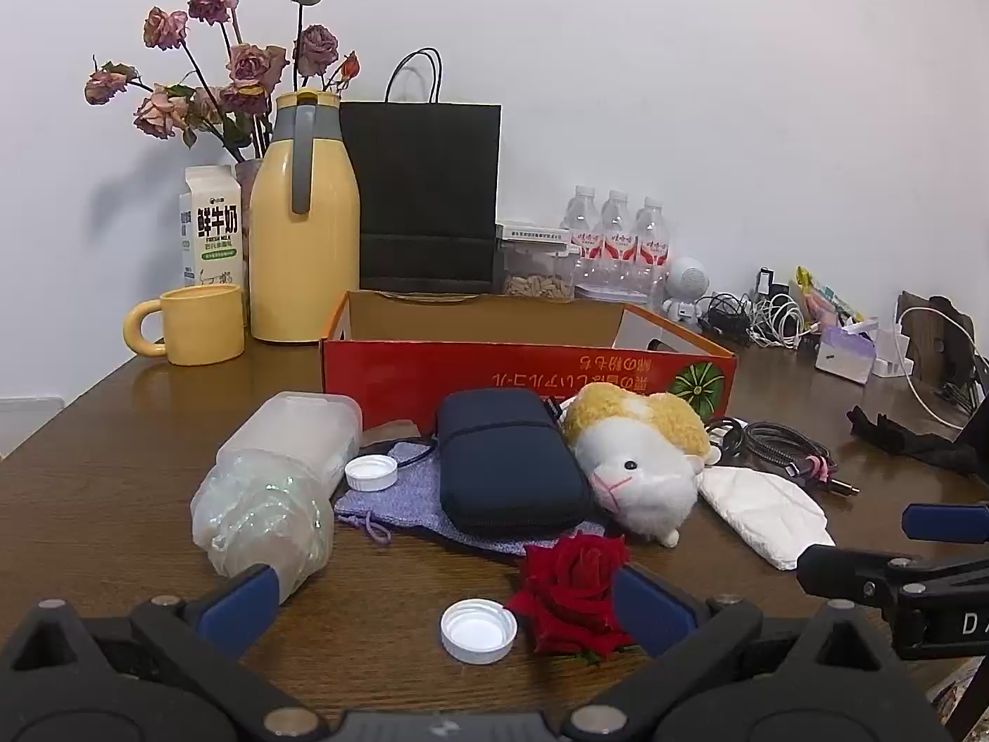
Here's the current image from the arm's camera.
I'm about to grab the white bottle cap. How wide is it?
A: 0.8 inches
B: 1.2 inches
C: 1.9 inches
B
